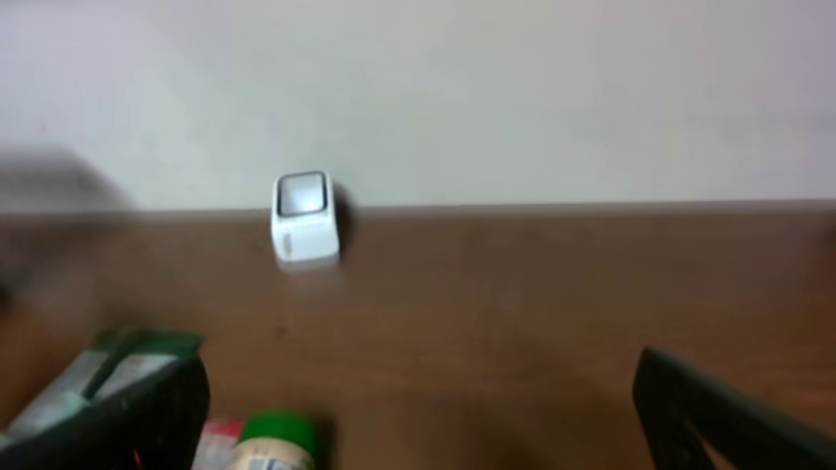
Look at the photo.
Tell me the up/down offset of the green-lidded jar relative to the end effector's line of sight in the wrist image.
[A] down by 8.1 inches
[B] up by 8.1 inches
A
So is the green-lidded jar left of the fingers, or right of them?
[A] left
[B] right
A
